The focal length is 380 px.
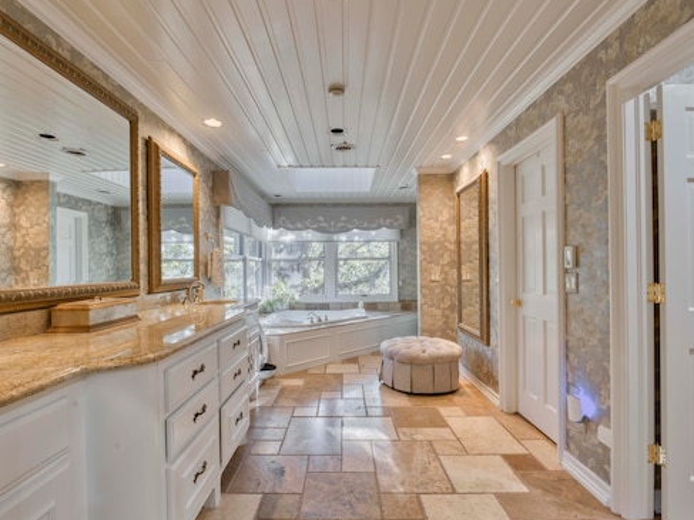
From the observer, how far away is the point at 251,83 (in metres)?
2.32

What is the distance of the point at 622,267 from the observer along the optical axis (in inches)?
69.2

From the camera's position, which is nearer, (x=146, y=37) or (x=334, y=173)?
(x=146, y=37)

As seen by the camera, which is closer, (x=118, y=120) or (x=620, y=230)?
(x=620, y=230)

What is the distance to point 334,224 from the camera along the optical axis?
19.8 feet

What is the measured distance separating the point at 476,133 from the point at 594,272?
5.84ft

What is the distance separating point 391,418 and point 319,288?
11.3 ft

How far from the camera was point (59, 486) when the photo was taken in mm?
1012

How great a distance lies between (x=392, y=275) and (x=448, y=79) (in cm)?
414

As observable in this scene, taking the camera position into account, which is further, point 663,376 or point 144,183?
point 144,183

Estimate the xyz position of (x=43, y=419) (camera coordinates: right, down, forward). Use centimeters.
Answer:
(-78, 41, 96)

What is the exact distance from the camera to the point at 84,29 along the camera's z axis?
1.76 meters

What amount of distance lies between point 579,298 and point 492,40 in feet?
4.66

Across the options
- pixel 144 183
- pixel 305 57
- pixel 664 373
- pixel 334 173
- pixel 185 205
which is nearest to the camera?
pixel 664 373

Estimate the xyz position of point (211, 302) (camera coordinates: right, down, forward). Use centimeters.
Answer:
(-111, 35, 310)

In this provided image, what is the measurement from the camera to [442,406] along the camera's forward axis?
10.6 ft

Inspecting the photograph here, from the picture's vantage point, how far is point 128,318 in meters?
2.00

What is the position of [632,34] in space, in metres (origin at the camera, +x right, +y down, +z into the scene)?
(1.23, -0.97, 1.70)

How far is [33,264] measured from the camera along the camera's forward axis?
1.57 m

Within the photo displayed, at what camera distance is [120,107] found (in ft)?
7.13

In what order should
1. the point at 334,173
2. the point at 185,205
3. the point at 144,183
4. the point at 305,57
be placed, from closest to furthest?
the point at 305,57, the point at 144,183, the point at 185,205, the point at 334,173

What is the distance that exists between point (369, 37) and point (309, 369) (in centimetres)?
360

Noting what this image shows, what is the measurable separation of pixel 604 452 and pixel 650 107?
1655mm
